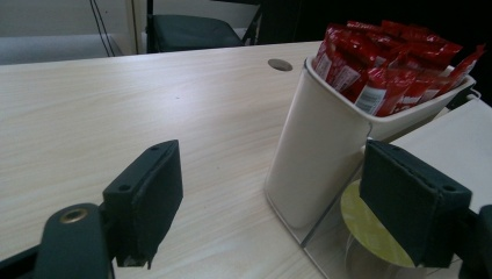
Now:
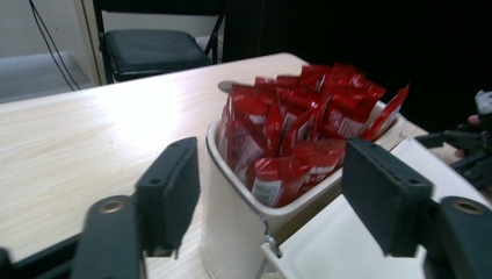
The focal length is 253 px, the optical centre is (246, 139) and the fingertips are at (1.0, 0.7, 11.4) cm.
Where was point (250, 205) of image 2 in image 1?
[354, 111]
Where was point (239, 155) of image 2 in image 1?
[334, 82]
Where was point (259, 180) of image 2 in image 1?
[368, 87]
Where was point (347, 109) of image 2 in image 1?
[425, 59]
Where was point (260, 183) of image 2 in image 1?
[369, 89]
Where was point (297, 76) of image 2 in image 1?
[380, 26]
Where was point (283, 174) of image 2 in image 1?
[389, 84]
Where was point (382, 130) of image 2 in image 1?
[454, 86]
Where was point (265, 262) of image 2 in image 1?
[359, 165]
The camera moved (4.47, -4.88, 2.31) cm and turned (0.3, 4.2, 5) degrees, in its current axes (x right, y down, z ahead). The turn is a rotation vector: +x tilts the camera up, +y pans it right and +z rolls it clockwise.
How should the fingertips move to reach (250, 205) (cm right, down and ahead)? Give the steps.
Same point in image 1: (354, 111)
Lens distortion: small
Corrected for the turn = (354, 111) rotated by (-0.3, -4.2, -5) degrees = (330, 105)
Parallax in y = 105 - 205 = -100 px
Pixels from centre = 105 - 139 = -34 px
Depth = (focal length * move down - pixels from centre * move ahead) / parallax = (253 * (-4.88) - (-34) * 2.31) / (-100) = (-1234.64 - (-78.54)) / (-100) = -1156.1 / (-100) = 11.6 cm
Right of the camera = (x - centre x) * depth / focal length = (250 - 246) * 11.6 / 253 = 0.2 cm
Down from the camera = (y - centre y) * depth / focal length = (205 - 139) * 11.6 / 253 = 3.0 cm
From the fingertips = (right, down, depth) - fingertips = (0.2, 3.0, 11.6) - (1.0, 0.7, 11.4) = (-0.8, 2.3, 0.2) cm
Between the fingers? no
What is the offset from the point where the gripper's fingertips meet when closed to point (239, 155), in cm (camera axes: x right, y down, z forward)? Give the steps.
Same point in image 1: (334, 82)
Lens distortion: small
Corrected for the turn = (334, 82) rotated by (-0.3, -4.2, -5) degrees = (309, 78)
Parallax in y = 78 - 155 = -77 px
Pixels from centre = 78 - 139 = -61 px
Depth = (focal length * move down - pixels from centre * move ahead) / parallax = (253 * (-4.88) - (-61) * 2.31) / (-77) = (-1234.64 - (-140.91)) / (-77) = -1093.73 / (-77) = 14.2 cm
Right of the camera = (x - centre x) * depth / focal length = (239 - 246) * 14.2 / 253 = -0.4 cm
Down from the camera = (y - centre y) * depth / focal length = (155 - 139) * 14.2 / 253 = 0.9 cm
From the fingertips = (right, down, depth) - fingertips = (-0.4, 0.9, 14.2) - (1.0, 0.7, 11.4) = (-1.4, 0.2, 2.8) cm
Between the fingers? no
